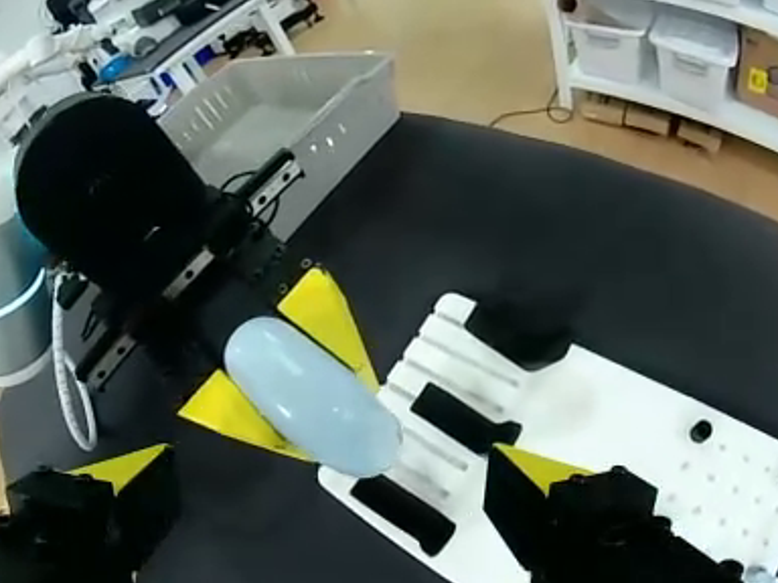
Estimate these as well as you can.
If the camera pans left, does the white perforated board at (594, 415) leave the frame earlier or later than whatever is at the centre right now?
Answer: Earlier
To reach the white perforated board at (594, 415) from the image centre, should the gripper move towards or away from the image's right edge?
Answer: Towards
